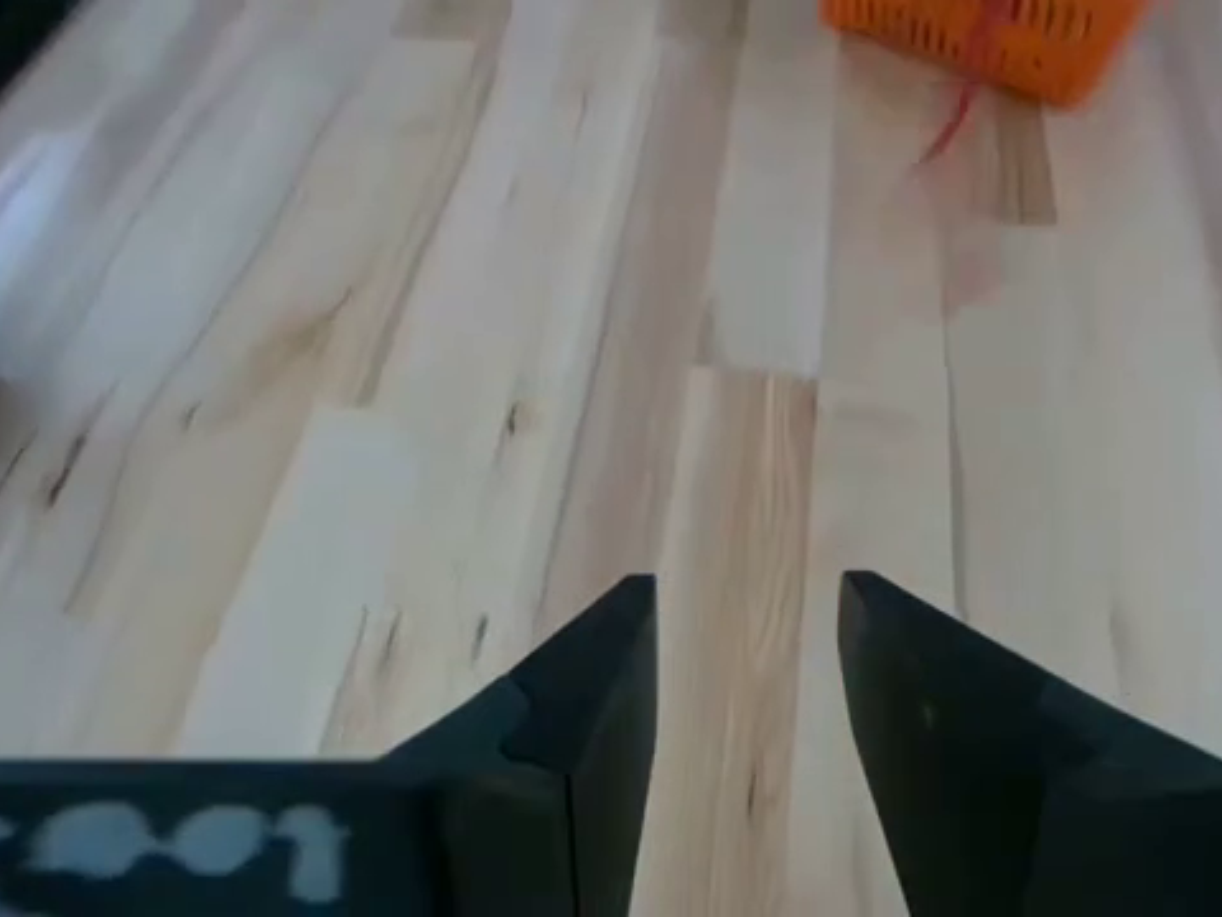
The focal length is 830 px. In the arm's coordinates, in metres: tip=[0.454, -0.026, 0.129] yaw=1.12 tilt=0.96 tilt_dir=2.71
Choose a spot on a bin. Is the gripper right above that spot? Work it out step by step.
Bin: pixel (1019, 39)
Going straight down, the gripper lands at: (739, 823)
Offset right in the picture ≈ 0.126 m
Offset up in the picture ≈ 0.288 m
Picture right, in the arm's axes = (cos(yaw), sin(yaw)) = (cos(1.12), sin(1.12)) = (0.436, 0.900)
Picture up, in the arm's axes = (-sin(yaw), cos(yaw)) = (-0.900, 0.436)
Move = offset right * picture right + offset up * picture up = 0.126 * (0.436, 0.900) + 0.288 * (-0.900, 0.436) = (-0.204, 0.239) m
New position = tip + move = (0.454, -0.026) + (-0.204, 0.239) = (0.250, 0.213) m
Length of the move = sqrt((-0.204)^2 + 0.239^2) = 0.314 m
Lined up (within 0.02 m)? 0.314 >= 0.02, so no
